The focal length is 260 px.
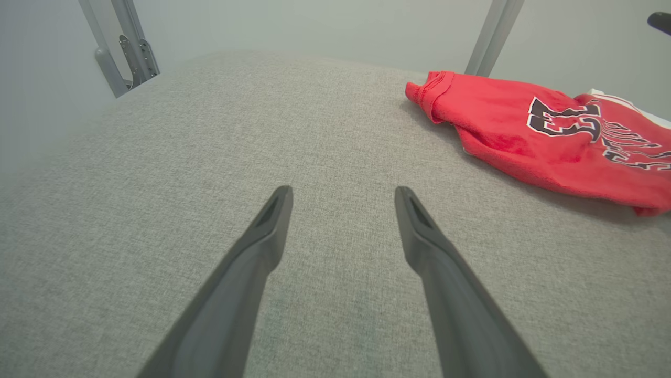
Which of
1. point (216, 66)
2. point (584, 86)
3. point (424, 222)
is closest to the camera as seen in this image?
point (424, 222)

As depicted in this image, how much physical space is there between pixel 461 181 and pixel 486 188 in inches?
0.80

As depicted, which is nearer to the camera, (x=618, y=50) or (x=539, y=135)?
(x=539, y=135)

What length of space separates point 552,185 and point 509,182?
30 millimetres

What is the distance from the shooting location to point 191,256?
0.15 metres

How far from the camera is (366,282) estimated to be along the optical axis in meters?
0.15

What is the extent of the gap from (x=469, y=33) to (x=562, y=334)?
2.230ft

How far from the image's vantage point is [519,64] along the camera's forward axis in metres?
0.63

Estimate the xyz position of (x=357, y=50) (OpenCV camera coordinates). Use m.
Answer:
(0.058, -0.342, 0.668)

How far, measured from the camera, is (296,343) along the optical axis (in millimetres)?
130

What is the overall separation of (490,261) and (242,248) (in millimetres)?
157

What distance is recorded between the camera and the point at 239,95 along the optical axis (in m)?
0.28

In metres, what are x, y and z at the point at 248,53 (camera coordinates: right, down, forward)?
(-0.128, -0.187, 0.373)

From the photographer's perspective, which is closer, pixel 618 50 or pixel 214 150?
pixel 214 150

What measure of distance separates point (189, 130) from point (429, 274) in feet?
0.76

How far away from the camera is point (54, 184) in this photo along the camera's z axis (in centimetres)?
17.9

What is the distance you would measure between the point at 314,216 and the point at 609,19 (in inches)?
32.01

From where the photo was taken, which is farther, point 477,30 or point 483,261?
point 477,30

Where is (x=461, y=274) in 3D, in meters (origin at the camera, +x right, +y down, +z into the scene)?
(0.035, 0.026, 0.071)

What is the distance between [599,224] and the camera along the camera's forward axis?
0.19 meters

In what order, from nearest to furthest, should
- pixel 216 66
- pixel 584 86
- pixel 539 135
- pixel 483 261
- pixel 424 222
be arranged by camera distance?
pixel 424 222, pixel 483 261, pixel 539 135, pixel 216 66, pixel 584 86

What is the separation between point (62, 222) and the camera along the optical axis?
159 millimetres

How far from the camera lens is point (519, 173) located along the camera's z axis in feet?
0.68
